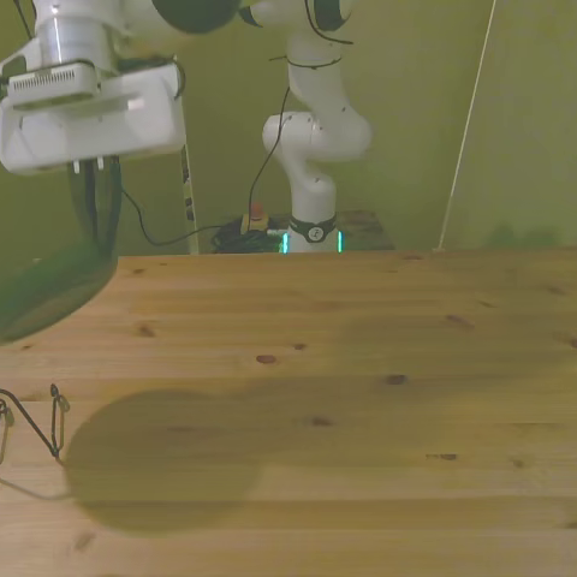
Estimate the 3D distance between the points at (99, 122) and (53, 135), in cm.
5.3
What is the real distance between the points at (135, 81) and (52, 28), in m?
0.089
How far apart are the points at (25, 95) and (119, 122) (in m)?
0.106
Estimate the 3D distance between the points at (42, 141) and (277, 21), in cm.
53.8
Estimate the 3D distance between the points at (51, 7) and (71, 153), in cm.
13.4
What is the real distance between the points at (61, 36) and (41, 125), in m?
0.089
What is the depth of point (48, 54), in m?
0.450
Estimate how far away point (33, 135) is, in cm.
48.5
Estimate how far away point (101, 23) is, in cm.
45.5
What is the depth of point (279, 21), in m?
0.821
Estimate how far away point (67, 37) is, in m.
0.443
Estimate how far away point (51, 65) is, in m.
0.451
